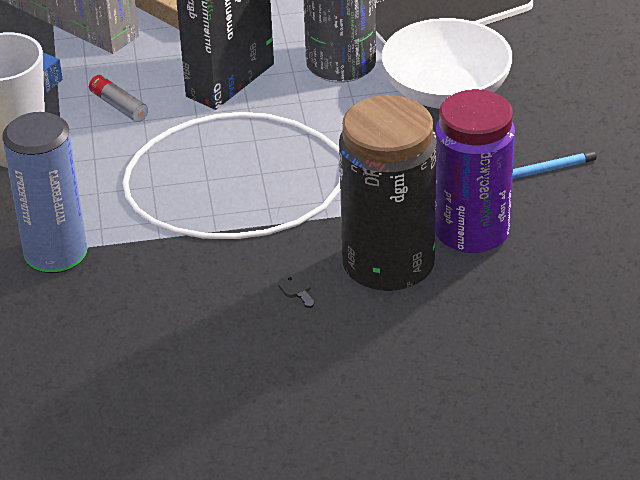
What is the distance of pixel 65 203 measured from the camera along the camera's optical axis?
1487mm

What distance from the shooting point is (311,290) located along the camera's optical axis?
4.946 ft

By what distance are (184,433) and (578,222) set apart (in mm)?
396

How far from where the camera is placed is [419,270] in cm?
149.3

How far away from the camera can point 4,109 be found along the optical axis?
1.59 meters

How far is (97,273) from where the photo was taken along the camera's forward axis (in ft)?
5.02

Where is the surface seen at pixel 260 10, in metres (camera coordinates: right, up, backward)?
(-0.054, 0.210, -1.688)

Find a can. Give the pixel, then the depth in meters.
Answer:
[45,191], 1.469 meters

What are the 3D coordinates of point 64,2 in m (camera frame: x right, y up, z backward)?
(-0.244, 0.227, -1.768)

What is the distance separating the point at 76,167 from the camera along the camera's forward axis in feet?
5.37

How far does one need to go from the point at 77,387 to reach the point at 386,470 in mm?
254

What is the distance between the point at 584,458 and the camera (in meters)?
1.36

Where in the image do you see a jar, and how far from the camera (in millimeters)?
[474,170], 1469 millimeters

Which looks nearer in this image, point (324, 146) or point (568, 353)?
point (568, 353)

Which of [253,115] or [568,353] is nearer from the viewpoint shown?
[568,353]

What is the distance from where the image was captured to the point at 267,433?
54.75 inches

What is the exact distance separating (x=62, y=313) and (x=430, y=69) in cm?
44.3

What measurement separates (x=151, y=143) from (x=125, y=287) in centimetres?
18.4

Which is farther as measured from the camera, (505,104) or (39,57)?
(39,57)
